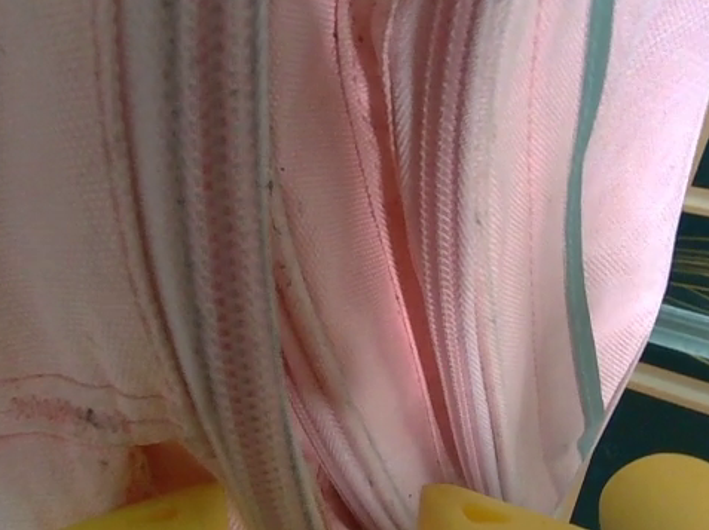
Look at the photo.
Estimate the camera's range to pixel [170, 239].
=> 64 millimeters
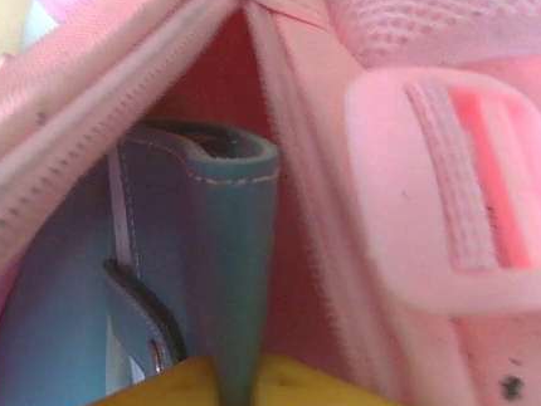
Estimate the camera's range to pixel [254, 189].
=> 76 millimeters
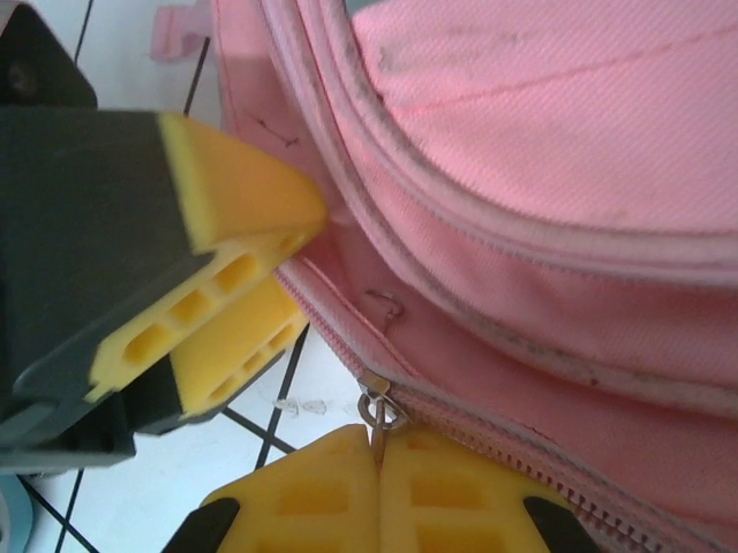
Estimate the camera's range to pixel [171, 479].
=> 203 millimeters
